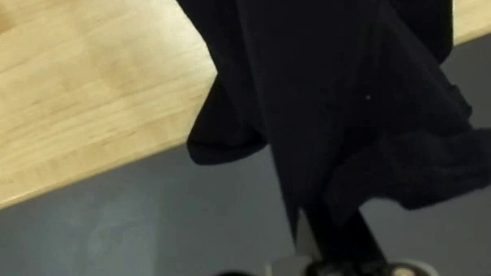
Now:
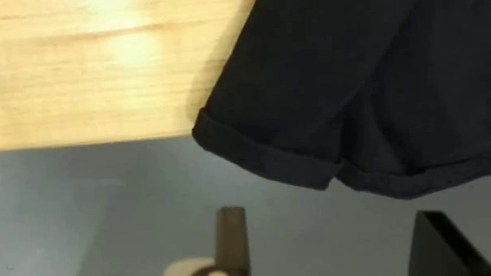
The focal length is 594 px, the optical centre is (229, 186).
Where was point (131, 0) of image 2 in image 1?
out of view
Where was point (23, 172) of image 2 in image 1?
[71, 229]
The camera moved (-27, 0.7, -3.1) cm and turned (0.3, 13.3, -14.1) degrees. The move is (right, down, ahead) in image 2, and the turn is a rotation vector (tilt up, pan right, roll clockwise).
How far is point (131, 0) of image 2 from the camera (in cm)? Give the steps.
Same point in image 1: out of view, so can't triangulate
Depth by eye ≈ 33.1 cm
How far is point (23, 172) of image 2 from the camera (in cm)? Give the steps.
Same point in image 1: (71, 229)
Lens distortion: small
With the camera's turn undone = (71, 229) rotated by (-0.3, -13.3, 14.1) degrees = (-95, 175)
Shift in x = -95 - 23 = -118 px
Pixels from centre = -95 - 229 = -324 px
Depth = (focal length × move right - pixels from centre × move ahead) / shift = (594 × (-27) - (-324) × (-3.1)) / (-118) = (-16038 - 1004.4) / (-118) = -17042.4 / (-118) = 144.4 cm
